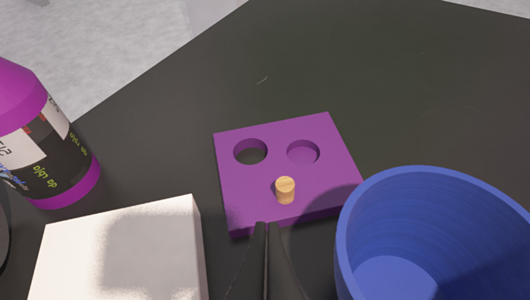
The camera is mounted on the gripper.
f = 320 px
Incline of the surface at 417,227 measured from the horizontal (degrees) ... 79
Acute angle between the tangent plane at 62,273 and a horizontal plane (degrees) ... 0
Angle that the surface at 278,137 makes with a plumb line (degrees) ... 90
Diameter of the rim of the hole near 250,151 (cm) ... 3
